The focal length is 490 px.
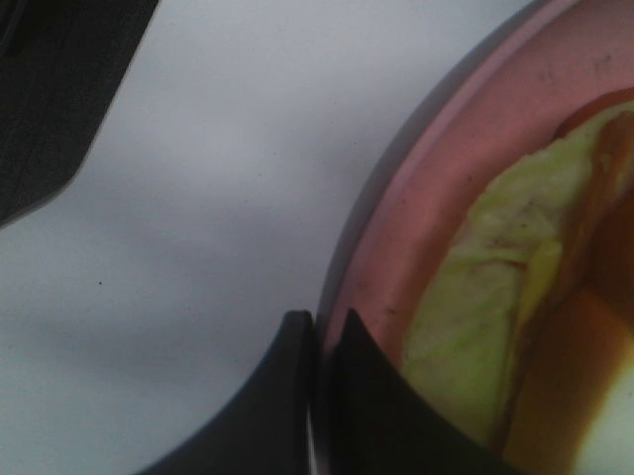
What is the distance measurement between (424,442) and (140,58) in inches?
7.62

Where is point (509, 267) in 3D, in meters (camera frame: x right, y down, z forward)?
(0.048, 0.013, 0.125)

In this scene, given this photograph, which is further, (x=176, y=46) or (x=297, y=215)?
(x=297, y=215)

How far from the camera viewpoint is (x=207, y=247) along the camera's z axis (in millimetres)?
241

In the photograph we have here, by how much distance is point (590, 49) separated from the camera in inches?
4.52

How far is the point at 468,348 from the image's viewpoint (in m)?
0.127

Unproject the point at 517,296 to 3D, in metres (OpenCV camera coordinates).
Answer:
(0.051, 0.020, 0.127)

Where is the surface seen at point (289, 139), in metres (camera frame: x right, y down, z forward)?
(-0.013, -0.037, 0.234)

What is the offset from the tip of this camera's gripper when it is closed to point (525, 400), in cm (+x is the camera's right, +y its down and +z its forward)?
(5.5, 1.7, 1.1)

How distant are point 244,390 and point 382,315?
1.96 inches

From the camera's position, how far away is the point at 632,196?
12.2cm

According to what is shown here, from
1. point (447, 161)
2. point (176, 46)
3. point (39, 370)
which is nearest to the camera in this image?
point (447, 161)

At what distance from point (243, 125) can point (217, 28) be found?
0.138ft

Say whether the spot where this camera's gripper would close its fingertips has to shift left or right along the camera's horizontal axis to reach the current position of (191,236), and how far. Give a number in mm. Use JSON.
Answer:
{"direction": "left", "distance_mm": 60}

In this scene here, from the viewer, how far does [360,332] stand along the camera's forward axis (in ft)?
0.335

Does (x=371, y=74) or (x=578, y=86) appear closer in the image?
(x=578, y=86)

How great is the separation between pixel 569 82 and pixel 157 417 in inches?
9.67

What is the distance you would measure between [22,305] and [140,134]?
96mm

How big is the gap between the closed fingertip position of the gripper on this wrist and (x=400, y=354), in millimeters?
22

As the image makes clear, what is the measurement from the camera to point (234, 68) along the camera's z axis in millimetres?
219

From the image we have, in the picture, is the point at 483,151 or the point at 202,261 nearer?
the point at 483,151

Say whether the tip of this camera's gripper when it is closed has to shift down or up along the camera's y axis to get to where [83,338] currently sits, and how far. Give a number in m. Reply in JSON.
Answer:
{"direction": "down", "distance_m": 0.027}

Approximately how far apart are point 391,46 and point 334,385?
181mm

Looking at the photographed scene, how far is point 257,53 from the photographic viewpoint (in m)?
0.219

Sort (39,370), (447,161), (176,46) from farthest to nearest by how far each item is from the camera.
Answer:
(39,370), (176,46), (447,161)

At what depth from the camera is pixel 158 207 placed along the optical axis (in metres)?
0.229

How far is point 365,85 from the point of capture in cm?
23.5
